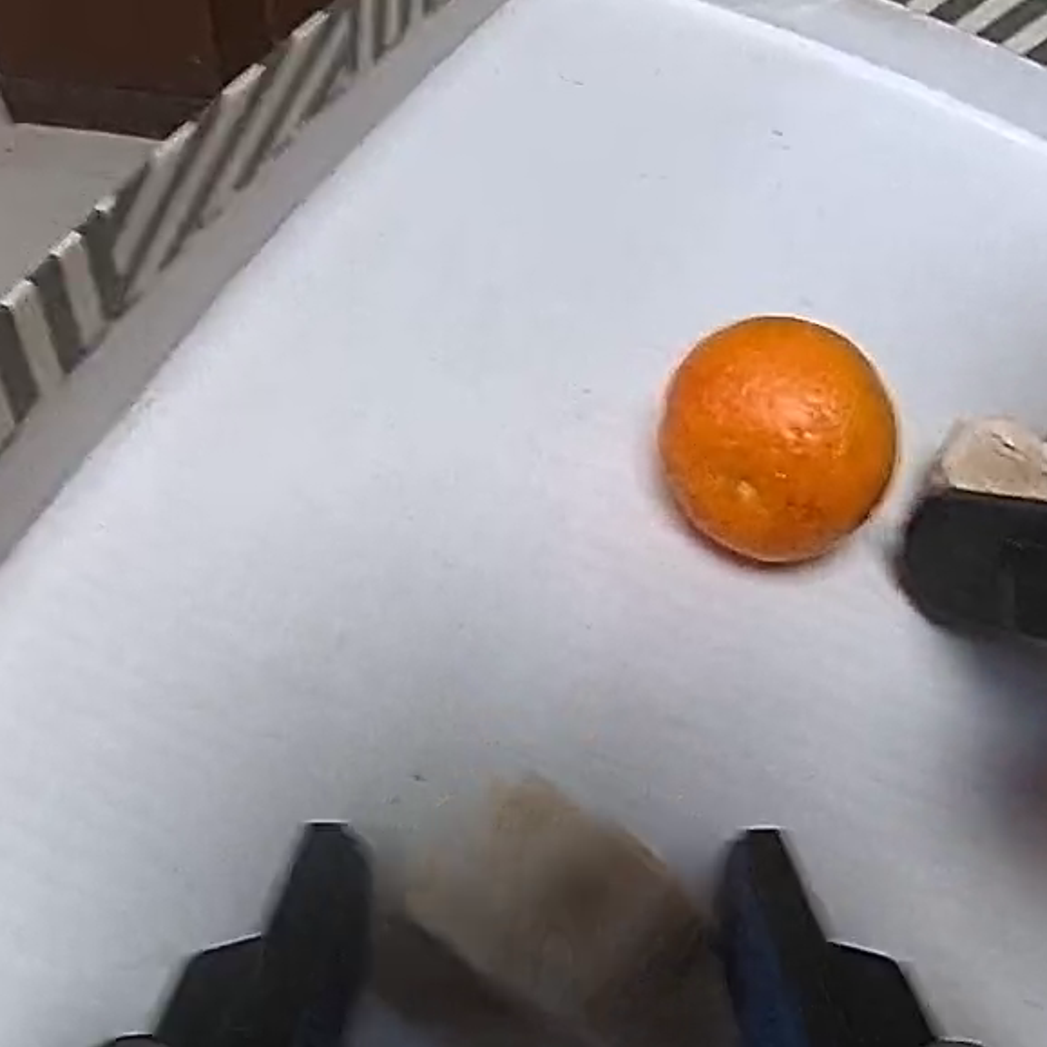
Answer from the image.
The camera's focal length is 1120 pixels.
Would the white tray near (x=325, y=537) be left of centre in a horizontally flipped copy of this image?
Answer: no
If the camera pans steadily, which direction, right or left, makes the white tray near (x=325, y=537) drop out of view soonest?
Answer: right
